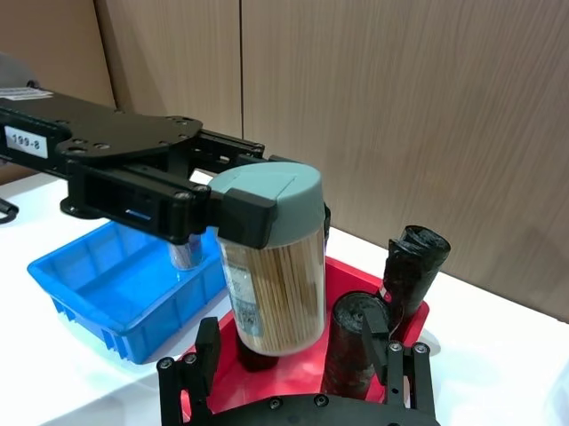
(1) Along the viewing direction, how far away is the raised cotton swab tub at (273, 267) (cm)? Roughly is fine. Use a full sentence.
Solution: From the viewpoint of this photo, the raised cotton swab tub at (273, 267) is 14 centimetres away.
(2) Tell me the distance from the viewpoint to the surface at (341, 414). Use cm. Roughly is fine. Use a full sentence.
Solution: The z-distance from the camera to the surface at (341, 414) is 11 centimetres.
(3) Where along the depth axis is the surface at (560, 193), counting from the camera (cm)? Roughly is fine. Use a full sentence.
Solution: In this image, the depth of the surface at (560, 193) is roughly 41 centimetres.
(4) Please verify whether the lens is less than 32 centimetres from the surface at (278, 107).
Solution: nope
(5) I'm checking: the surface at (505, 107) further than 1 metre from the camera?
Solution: nope
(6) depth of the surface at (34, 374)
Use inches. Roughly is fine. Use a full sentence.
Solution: The surface at (34, 374) is at a depth of 15 inches.
